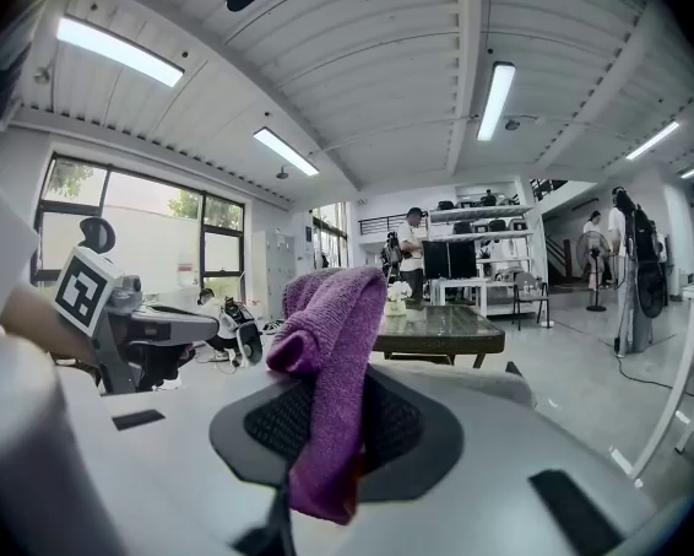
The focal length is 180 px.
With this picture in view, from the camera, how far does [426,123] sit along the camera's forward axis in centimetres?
201.0

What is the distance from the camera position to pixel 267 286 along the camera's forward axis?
3.48 meters

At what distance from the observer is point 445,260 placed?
224.1 cm

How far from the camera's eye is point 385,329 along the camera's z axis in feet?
2.51

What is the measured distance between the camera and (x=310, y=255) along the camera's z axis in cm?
551.4

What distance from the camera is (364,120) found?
208.2 centimetres

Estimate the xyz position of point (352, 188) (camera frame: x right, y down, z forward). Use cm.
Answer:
(12.8, -197.3, 384.5)

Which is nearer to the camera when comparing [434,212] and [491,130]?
[491,130]

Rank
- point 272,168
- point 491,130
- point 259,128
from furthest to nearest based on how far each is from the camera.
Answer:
point 272,168
point 259,128
point 491,130

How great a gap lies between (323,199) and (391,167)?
71.74 inches

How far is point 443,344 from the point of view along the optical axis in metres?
0.64

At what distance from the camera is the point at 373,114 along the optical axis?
1.96 meters

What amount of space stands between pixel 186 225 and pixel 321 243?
3554 mm

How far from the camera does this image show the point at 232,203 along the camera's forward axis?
350.9cm

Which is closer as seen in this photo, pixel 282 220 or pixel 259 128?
pixel 259 128

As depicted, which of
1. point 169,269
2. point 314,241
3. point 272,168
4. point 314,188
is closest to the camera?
point 169,269

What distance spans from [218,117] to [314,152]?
151.4 centimetres

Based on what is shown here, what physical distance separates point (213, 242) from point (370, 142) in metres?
3.40

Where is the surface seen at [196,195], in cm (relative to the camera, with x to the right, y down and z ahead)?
(-284.6, -154.9, 275.3)

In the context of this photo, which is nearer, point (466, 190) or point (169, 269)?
point (169, 269)

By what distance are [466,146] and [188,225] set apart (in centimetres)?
513.1

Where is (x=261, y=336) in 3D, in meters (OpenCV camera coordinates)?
(-1.392, 0.973, 2.818)

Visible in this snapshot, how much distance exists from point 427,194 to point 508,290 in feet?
12.91
